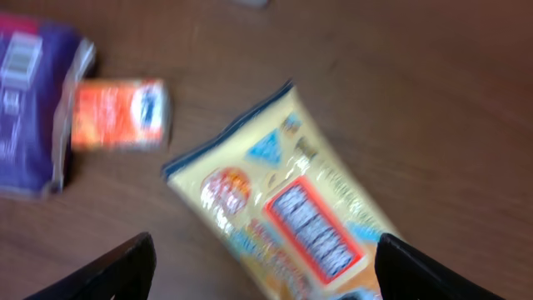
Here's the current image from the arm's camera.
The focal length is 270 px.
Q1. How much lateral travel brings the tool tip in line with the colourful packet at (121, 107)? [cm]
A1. Something like 11.9cm to the left.

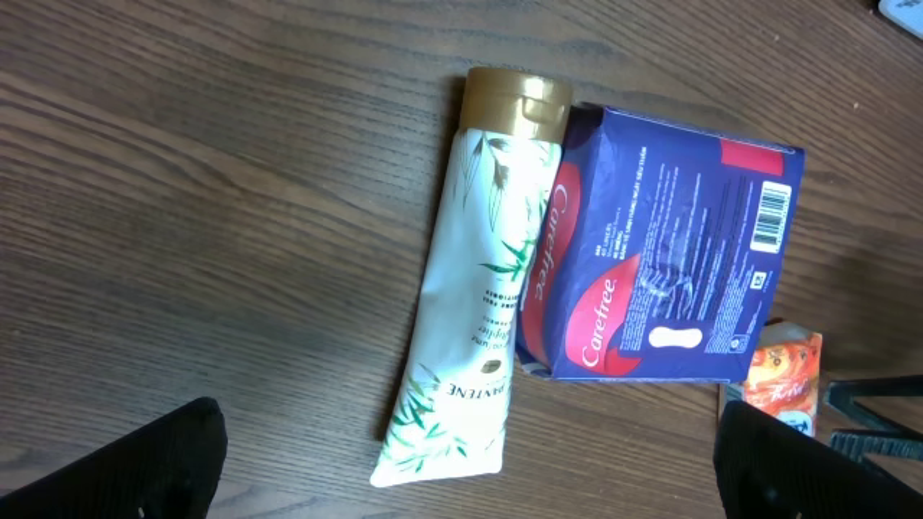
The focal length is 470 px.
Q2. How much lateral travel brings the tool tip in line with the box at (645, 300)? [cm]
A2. Something like 8.2cm to the right.

